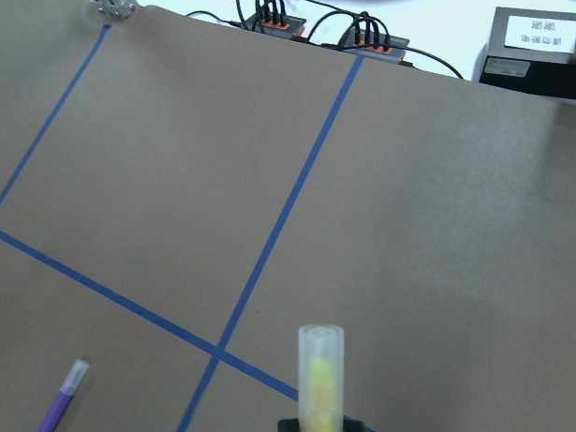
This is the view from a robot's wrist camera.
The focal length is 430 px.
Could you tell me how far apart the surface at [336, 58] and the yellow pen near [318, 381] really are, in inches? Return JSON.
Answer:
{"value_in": 19}
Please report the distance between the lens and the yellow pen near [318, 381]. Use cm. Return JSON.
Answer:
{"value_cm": 15}
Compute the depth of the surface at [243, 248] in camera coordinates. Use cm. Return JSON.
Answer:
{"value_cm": 50}
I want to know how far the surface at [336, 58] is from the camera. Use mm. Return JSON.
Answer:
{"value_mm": 560}
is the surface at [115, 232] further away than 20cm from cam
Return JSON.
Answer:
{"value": true}
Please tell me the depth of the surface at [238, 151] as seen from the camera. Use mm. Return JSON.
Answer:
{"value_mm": 548}
